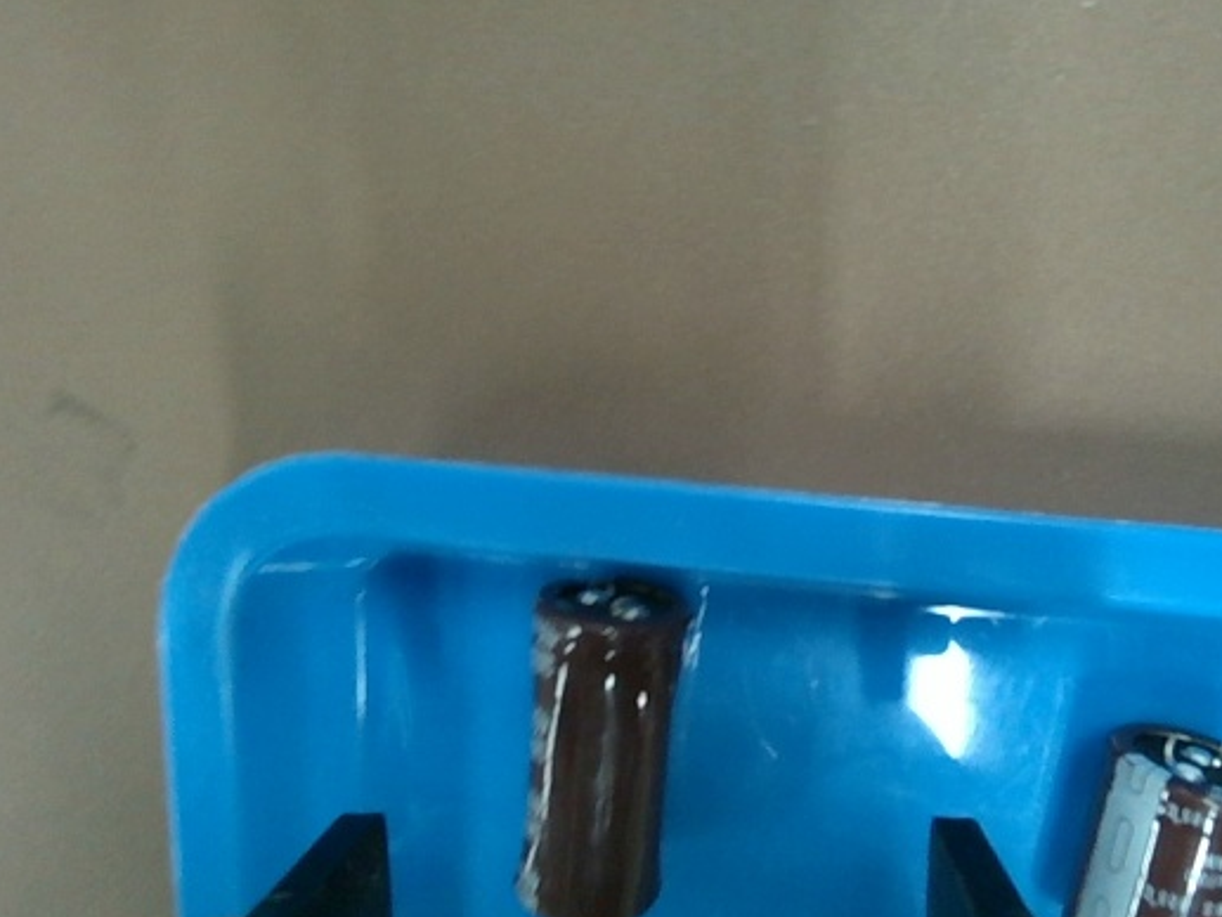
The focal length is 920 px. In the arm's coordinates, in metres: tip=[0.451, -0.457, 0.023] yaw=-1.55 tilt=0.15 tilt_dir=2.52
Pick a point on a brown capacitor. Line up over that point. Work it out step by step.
Brown capacitor: at (596, 748)
Where the gripper would land: (664, 847)
Gap right in the image ≈ -0.009 m
Gap up in the image ≈ 0.024 m
Image right, in the arm's axes = (cos(yaw), sin(yaw)) = (cos(-1.55), sin(-1.55)) = (0.021, -1.000)
Image up, in the arm's axes = (-sin(yaw), cos(yaw)) = (1.000, 0.021)
Move = gap right × image right + gap up × image up = -0.009 × (0.021, -1.000) + 0.024 × (1.000, 0.021) = (0.024, 0.010) m
New position = tip + move = (0.451, -0.457) + (0.024, 0.010) = (0.475, -0.447) m
Distance to move = √(0.024² + 0.010²) = 0.026 m
Lined up before moving (within 0.02 m)? 0.026 ≥ 0.02, so no
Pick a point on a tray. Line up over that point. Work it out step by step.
Tray: at (897, 535)
Where the gripper would land: (664, 847)
Gap right in the image ≈ 0.041 m
Gap up in the image ≈ 0.061 m
Image right, in the arm's axes = (cos(yaw), sin(yaw)) = (cos(-1.55), sin(-1.55)) = (0.021, -1.000)
Image up, in the arm's axes = (-sin(yaw), cos(yaw)) = (1.000, 0.021)
Move = gap right × image right + gap up × image up = 0.041 × (0.021, -1.000) + 0.061 × (1.000, 0.021) = (0.062, -0.040) m
New position = tip + move = (0.451, -0.457) + (0.062, -0.040) = (0.513, -0.497) m
Distance to move = √(0.062² + (-0.040)²) = 0.074 m
Lined up before moving (within 0.02 m)? 0.074 ≥ 0.02, so no
